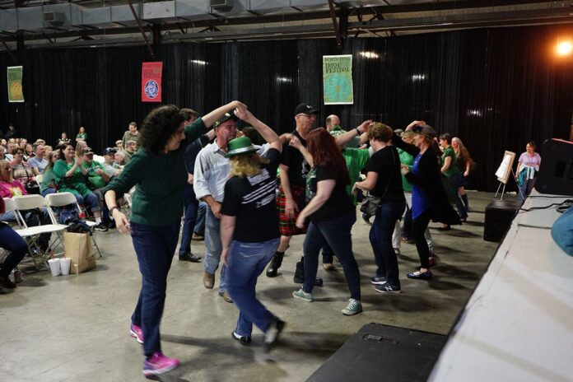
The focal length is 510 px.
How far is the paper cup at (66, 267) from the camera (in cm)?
507.4
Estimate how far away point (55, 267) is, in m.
5.031
